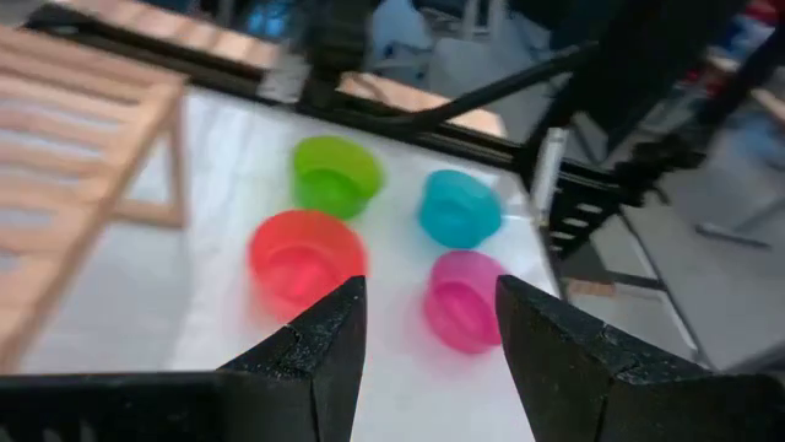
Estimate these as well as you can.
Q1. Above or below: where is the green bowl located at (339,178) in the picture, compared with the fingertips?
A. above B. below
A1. A

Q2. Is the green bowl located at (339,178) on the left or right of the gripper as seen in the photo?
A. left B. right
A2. A

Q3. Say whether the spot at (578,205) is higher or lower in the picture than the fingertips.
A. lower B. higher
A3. B

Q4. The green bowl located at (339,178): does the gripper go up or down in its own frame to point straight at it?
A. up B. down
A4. B

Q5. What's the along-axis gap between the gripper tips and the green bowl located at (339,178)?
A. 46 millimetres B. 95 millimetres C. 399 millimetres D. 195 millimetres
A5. C

